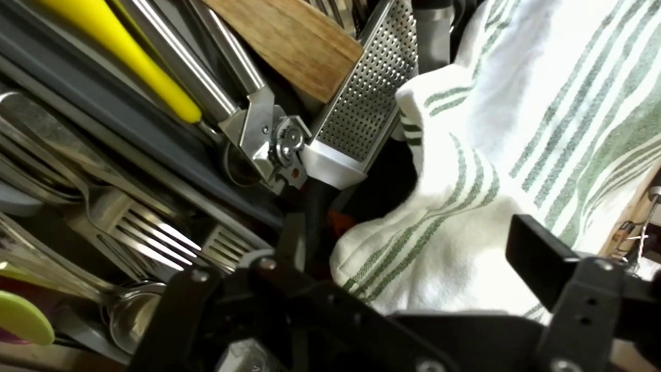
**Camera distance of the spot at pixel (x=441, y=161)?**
Approx. 0.209 metres.

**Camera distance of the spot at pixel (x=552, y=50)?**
Approx. 0.279 metres.

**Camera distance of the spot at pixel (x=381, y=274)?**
Approx. 0.289 metres.

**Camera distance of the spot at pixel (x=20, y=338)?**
Approx. 0.226 metres.

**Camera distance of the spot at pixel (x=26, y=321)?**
Approx. 0.209 metres.

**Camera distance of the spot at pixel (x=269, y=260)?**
Approx. 0.116 metres.

